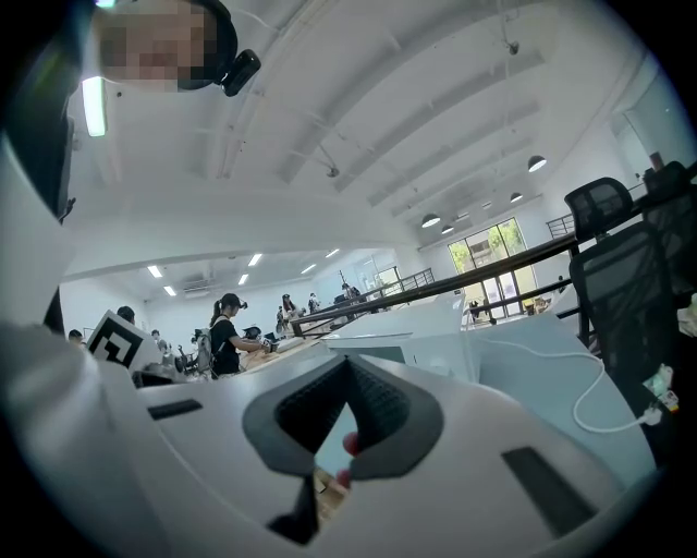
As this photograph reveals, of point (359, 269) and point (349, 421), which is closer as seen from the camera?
point (349, 421)

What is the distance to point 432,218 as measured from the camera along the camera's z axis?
3886 mm

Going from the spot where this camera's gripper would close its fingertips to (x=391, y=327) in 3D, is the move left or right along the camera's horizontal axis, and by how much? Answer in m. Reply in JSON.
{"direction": "right", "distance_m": 0.123}

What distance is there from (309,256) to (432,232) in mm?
4633

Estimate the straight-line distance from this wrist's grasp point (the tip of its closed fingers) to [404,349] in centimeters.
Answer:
29.1

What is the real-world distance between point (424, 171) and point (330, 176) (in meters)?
2.894

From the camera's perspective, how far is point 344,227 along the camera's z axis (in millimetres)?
3889

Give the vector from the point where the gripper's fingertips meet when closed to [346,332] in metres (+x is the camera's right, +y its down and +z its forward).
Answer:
(0.002, 0.129, 0.417)

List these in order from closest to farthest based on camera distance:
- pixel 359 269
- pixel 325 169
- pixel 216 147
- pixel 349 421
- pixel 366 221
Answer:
pixel 349 421 → pixel 216 147 → pixel 325 169 → pixel 366 221 → pixel 359 269

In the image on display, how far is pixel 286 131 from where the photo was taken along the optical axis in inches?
76.56

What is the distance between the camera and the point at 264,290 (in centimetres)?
484.2

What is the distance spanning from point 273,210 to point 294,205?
502 millimetres

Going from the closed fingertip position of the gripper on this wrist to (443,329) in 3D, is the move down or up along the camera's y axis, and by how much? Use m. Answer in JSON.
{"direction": "down", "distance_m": 0.046}

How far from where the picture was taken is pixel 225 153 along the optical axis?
5.359 feet

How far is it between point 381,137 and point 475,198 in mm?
4362

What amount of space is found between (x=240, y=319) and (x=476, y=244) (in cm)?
819.7

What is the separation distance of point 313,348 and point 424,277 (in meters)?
5.613

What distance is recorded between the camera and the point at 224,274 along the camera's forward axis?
4673 millimetres

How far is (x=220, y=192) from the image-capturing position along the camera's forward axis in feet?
6.721

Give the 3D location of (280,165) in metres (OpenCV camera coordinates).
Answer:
(-1.255, -2.077, 2.566)

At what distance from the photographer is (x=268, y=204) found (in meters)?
2.631

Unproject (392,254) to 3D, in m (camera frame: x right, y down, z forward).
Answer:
(1.423, -0.739, 5.152)

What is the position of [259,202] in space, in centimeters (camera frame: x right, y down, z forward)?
(-154.2, -131.2, 251.6)

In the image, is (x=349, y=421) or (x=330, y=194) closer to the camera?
(x=349, y=421)

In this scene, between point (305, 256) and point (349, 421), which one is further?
point (305, 256)

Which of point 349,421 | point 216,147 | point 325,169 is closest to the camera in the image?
point 349,421

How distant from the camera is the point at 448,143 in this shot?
9.521ft
